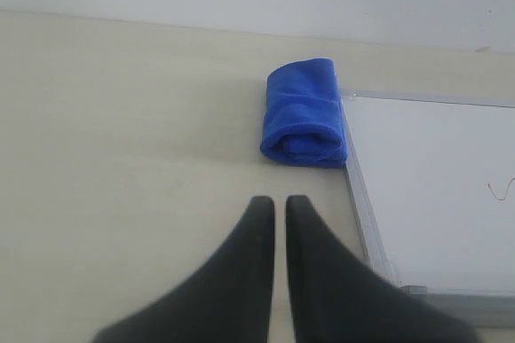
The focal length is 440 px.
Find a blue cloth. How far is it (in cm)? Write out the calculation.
Location: (303, 114)
Edges: (265, 113), (342, 113)
Size in the image = 342 - 265 = 77 px
Physical size ≈ 7.7 cm
Depth = focal length * physical size / size in the image = 440 * 7.7 / 77 = 44.0 cm
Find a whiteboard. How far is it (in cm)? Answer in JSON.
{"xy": [443, 182], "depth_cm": 42.9}
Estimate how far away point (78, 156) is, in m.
0.401
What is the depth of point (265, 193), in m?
0.387
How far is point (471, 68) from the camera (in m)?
0.652
